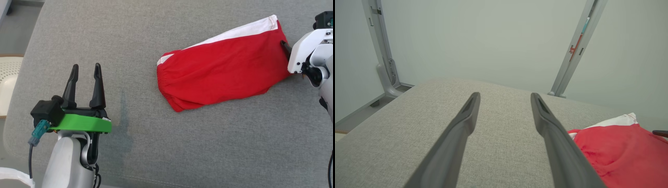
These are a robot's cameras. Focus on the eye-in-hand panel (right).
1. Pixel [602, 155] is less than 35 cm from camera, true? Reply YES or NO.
YES
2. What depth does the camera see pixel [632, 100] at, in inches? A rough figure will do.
27 in
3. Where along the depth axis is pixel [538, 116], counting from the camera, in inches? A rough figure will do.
3 in
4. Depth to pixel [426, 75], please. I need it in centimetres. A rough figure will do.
79 cm
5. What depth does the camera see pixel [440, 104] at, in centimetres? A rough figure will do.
30 cm
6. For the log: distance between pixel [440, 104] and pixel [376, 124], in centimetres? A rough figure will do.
12 cm
